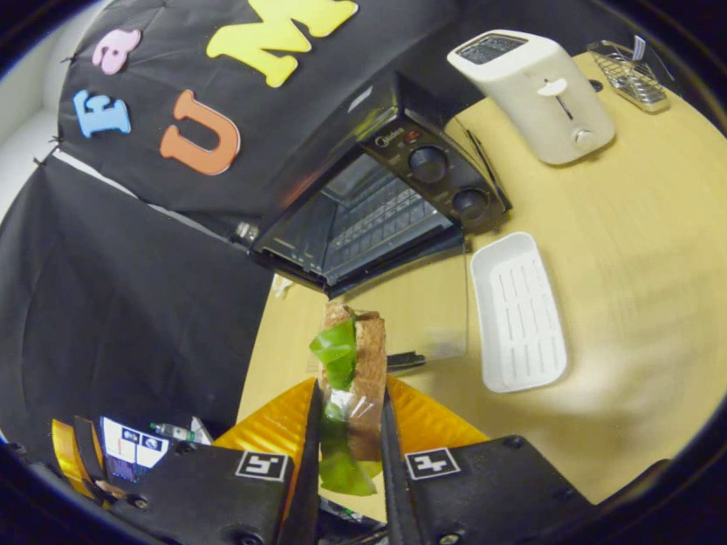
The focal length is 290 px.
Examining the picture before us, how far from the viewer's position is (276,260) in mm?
451

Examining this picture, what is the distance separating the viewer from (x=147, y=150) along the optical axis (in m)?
0.627

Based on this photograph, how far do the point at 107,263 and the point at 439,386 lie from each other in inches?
54.07

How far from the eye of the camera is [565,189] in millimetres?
257

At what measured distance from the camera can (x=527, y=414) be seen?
0.619ft

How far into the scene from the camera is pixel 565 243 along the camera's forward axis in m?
0.239

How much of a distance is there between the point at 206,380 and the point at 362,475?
4.031ft

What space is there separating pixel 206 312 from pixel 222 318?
8.0 cm

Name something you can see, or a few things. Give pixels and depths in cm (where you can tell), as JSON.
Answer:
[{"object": "wire basket", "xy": [627, 75]}, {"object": "sandwich", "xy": [353, 377], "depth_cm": 11.7}, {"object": "empty white tray", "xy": [519, 314], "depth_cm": 24.6}]

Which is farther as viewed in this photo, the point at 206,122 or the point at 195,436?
the point at 195,436

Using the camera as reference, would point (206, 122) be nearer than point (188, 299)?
Yes

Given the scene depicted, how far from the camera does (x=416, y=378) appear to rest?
311 millimetres

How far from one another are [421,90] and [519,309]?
36.1cm

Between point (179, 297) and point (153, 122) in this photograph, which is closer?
point (153, 122)

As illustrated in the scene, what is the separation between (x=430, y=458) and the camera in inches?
2.62

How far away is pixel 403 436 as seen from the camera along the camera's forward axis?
87mm

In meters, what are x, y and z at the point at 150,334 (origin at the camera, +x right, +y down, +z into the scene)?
(-0.905, 0.310, 0.915)

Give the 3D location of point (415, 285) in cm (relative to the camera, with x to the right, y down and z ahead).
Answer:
(7.4, 2.1, 38.8)
